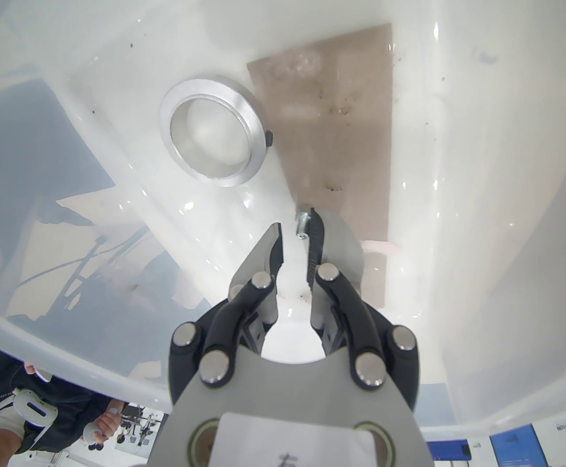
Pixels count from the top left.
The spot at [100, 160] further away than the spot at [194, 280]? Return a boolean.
false
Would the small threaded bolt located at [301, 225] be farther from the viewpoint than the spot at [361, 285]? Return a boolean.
false
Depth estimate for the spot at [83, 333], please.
about 8.8 cm
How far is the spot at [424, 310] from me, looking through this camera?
about 21.5 cm
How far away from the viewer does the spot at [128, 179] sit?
about 12.6 cm
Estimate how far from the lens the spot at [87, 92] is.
about 9.4 cm
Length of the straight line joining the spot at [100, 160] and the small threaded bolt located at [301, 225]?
about 12.6 cm
